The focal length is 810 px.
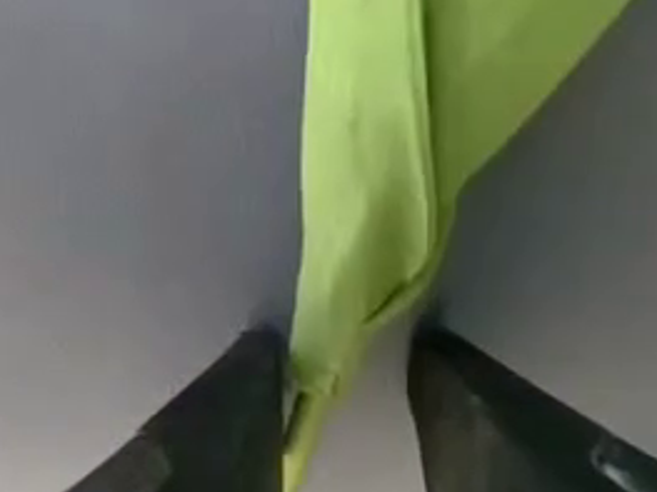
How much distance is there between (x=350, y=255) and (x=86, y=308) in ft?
0.128

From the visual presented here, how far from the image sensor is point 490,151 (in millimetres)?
91

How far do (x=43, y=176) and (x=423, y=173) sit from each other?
0.157ft

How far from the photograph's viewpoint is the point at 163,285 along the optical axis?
10.6 cm

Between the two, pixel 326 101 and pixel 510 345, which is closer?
pixel 326 101

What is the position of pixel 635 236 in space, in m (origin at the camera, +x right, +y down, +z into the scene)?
(0.038, -0.001, 0.102)

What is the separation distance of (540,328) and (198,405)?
48 millimetres

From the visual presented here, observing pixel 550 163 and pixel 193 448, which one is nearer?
pixel 193 448

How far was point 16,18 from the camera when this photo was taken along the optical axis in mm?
93

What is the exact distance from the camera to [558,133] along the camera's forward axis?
0.321ft

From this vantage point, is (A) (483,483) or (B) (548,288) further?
(B) (548,288)

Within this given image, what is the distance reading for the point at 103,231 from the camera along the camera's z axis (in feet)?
0.338

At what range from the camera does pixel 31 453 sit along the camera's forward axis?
0.116 metres

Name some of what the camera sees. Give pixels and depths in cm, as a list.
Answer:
- stem (350, 173): 8.9 cm

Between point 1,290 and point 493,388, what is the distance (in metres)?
0.065

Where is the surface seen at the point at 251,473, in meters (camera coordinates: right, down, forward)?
(-0.007, 0.020, 0.072)

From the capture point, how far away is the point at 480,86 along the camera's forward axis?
88mm

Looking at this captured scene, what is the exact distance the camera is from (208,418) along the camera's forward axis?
0.078 metres
